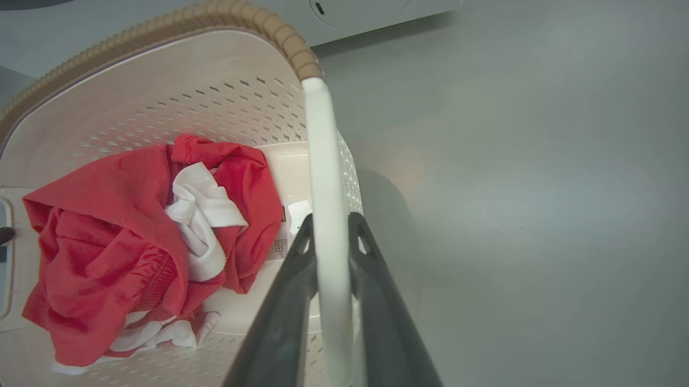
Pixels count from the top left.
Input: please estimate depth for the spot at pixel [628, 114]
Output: About 17.4 cm.
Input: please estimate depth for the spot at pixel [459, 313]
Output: About 20.2 cm.
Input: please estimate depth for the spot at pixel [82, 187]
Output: About 18.3 cm.
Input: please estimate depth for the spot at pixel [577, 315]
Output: About 17.8 cm.
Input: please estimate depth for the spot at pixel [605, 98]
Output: About 17.7 cm.
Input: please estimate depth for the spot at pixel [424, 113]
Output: About 21.7 cm.
